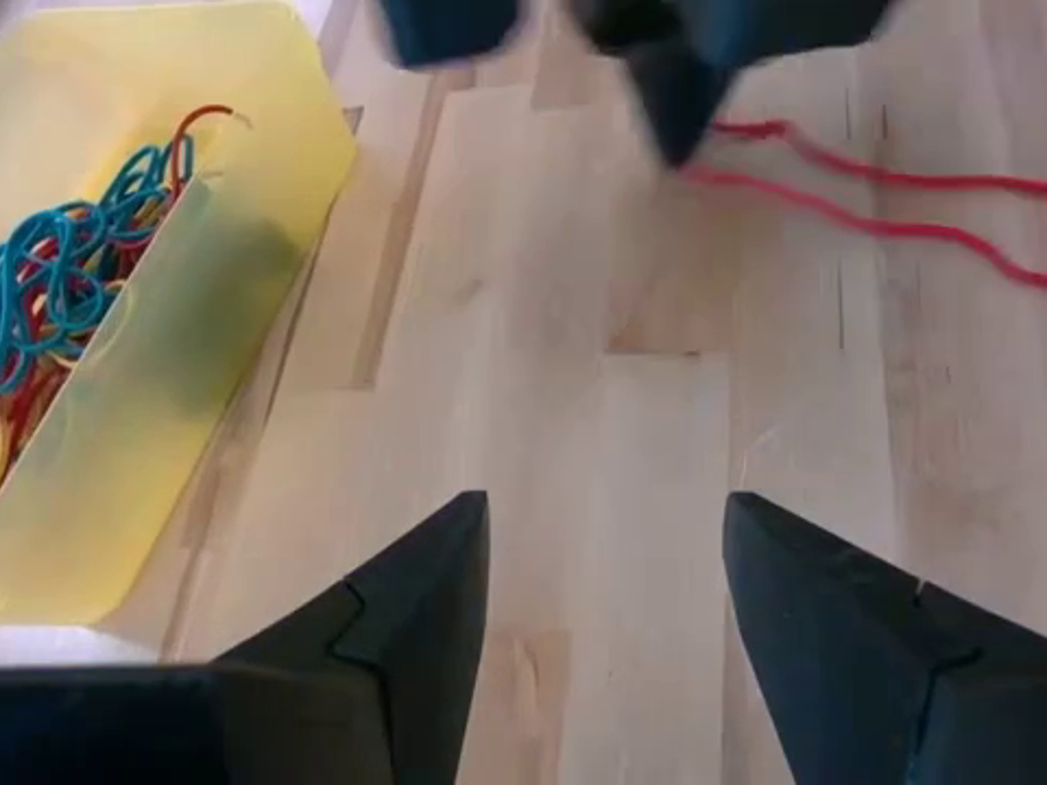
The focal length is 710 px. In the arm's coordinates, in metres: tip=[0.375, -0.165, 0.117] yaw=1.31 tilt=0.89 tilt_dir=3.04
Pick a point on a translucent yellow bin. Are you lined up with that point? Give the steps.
Translucent yellow bin: at (81, 90)
Where the gripper would land if it went straight down: (655, 652)
Offset right in the picture ≈ -0.274 m
Offset up in the picture ≈ 0.288 m
Picture right, in the arm's axes = (cos(yaw), sin(yaw)) = (cos(1.31), sin(1.31)) = (0.258, 0.966)
Picture up, in the arm's axes = (-sin(yaw), cos(yaw)) = (-0.966, 0.258)
Move = offset right × picture right + offset up × picture up = -0.274 × (0.258, 0.966) + 0.288 × (-0.966, 0.258) = (-0.349, -0.190) m
Goal = tip + move = (0.375, -0.165) + (-0.349, -0.190) = (0.026, -0.355) m
Distance to move = √((-0.349)² + (-0.190)²) = 0.397 m
Lined up (within 0.02 m)? 0.397 ≥ 0.02, so no
